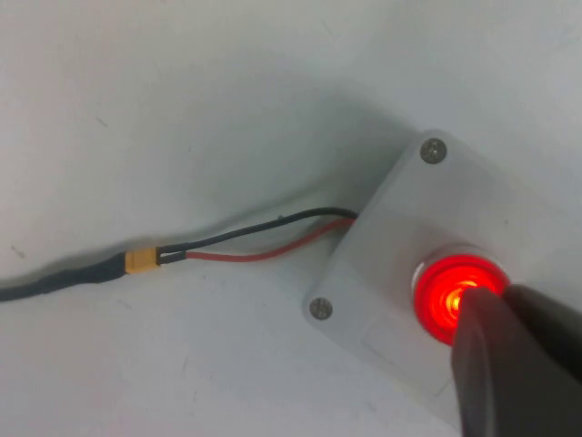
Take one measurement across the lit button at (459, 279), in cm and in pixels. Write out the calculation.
Real size ≈ 2.4 cm
Edges: (419, 320), (482, 257)
Size in the image = sqrt((482 - 419)^2 + (320 - 257)^2) = 89 px
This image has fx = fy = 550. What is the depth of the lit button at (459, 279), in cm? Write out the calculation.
Depth = focal length * real size / size in the image = 550 * 2.4 / 89 = 14.8 cm
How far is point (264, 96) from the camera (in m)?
0.235
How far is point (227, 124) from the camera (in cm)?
24.0
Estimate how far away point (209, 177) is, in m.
0.244
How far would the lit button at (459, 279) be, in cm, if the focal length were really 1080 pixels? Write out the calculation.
Depth = focal length * real size / size in the image = 1080 * 2.4 / 89 = 29.1 cm
